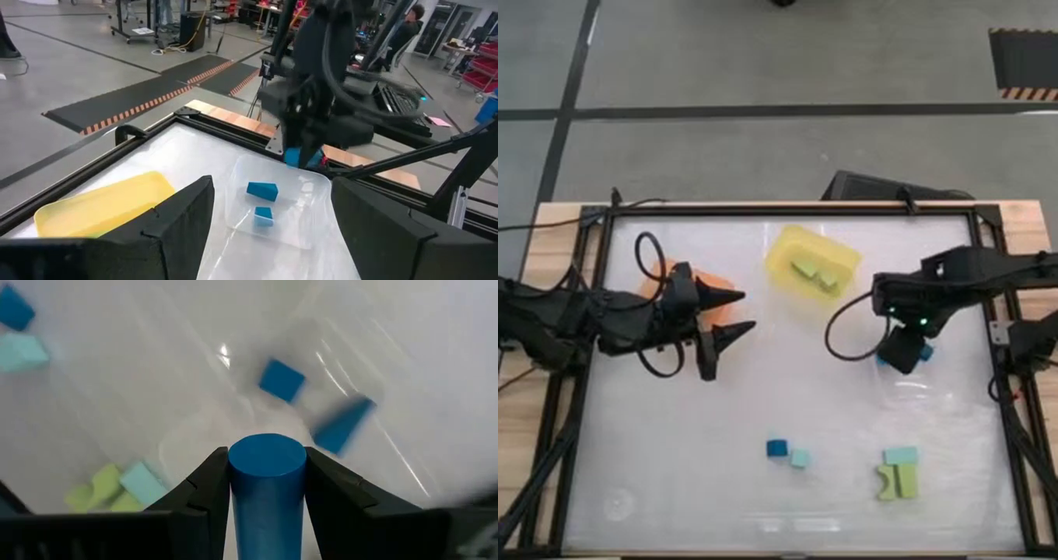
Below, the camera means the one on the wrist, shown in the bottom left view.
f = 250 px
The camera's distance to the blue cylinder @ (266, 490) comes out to 8.6 cm.
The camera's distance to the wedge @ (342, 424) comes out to 24.2 cm.
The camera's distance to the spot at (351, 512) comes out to 6.5 cm.
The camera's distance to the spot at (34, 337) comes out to 26.3 cm.
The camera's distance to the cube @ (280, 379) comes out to 23.4 cm.
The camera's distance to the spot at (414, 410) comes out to 25.5 cm.
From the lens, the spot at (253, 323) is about 24.9 cm away.
